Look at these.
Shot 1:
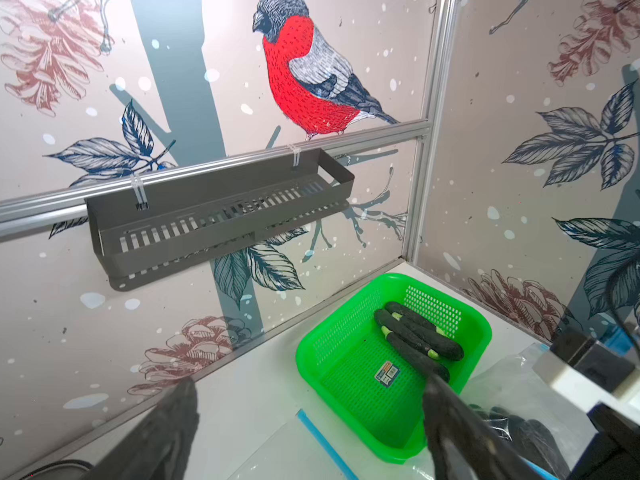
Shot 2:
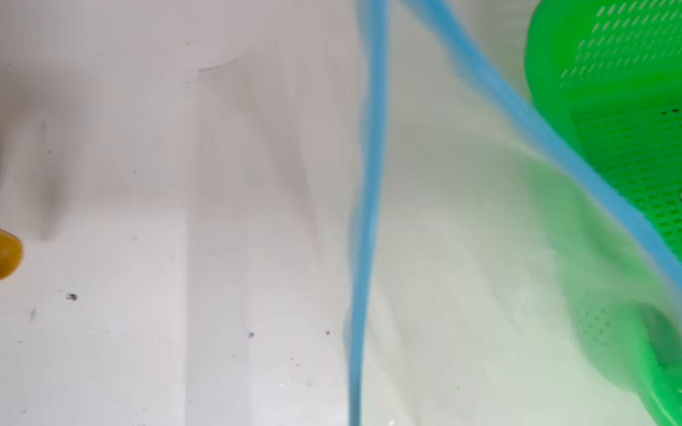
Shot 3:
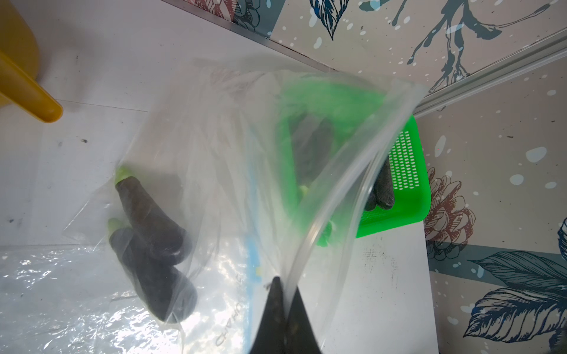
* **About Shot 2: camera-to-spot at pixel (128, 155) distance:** 32 cm
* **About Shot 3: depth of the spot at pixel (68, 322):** 24 cm
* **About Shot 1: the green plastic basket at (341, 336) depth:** 63 cm
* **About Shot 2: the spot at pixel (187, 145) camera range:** 33 cm
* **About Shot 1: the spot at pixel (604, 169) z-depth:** 52 cm
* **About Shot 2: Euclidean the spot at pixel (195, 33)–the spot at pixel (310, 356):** 24 cm
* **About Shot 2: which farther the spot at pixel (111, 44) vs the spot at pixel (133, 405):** the spot at pixel (111, 44)
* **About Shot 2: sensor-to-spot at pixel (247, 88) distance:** 35 cm
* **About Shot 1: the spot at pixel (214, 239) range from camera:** 37 cm
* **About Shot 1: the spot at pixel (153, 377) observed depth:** 57 cm
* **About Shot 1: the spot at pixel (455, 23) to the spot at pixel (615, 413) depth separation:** 44 cm
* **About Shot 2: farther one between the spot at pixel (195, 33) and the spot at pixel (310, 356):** the spot at pixel (195, 33)
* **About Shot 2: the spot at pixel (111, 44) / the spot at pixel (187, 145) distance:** 10 cm
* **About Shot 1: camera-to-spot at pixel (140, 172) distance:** 43 cm
